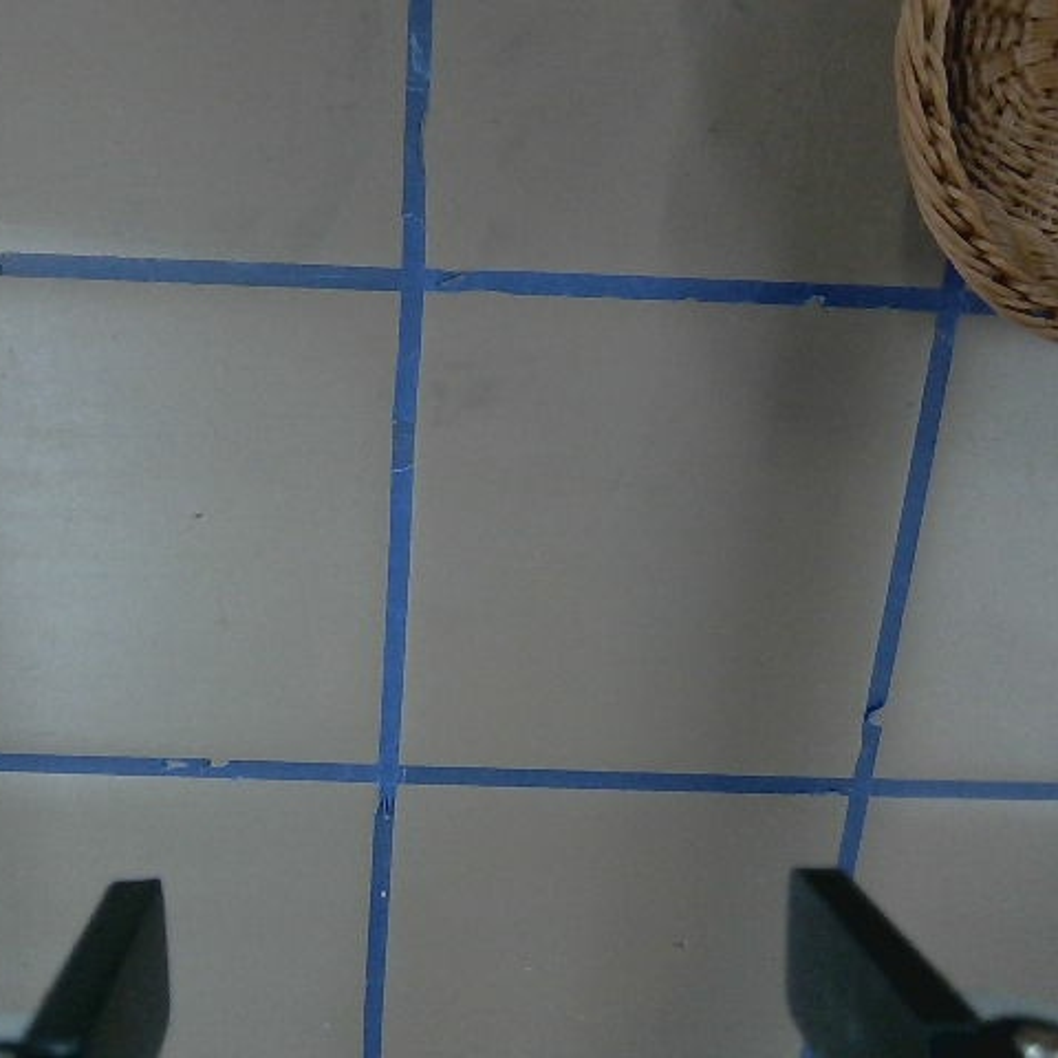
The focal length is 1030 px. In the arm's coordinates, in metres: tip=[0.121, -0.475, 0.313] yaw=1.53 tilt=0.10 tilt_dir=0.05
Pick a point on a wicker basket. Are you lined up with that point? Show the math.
Wicker basket: at (995, 76)
Going straight down, the gripper lands at: (415, 513)
Gap right in the picture ≈ 0.235 m
Gap up in the picture ≈ 0.180 m
Picture right, in the arm's axes = (cos(yaw), sin(yaw)) = (cos(1.53), sin(1.53)) = (0.041, 0.999)
Picture up, in the arm's axes = (-sin(yaw), cos(yaw)) = (-0.999, 0.041)
Move = gap right · picture right + gap up · picture up = 0.235 · (0.041, 0.999) + 0.180 · (-0.999, 0.041) = (-0.170, 0.242) m
Target = tip + move = (0.121, -0.475) + (-0.170, 0.242) = (-0.049, -0.233) m
Distance to move = √((-0.170)² + 0.242²) = 0.296 m
Lined up (within 0.02 m)? 0.296 ≥ 0.02, so no
